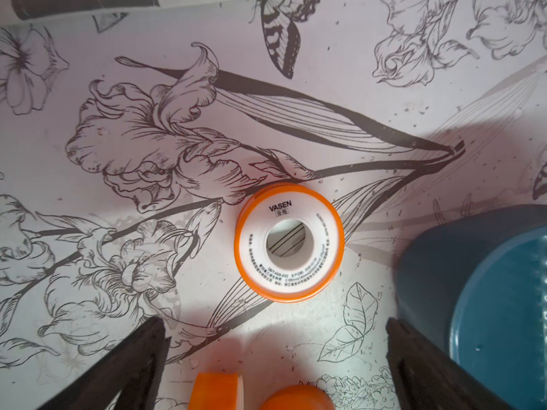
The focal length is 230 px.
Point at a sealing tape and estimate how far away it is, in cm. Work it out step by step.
Pixel: (287, 279)
Opposite edges: (281, 301), (297, 184)
Apparent size = √((297 - 281)² + (301 - 184)²) = 118 px
Actual size ≈ 7.0 cm
Depth = focal length · actual size / apparent size = 230 · 7.0 / 118 = 13.6 cm
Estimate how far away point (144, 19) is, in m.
0.138
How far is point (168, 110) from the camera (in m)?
0.147
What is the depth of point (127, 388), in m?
0.078
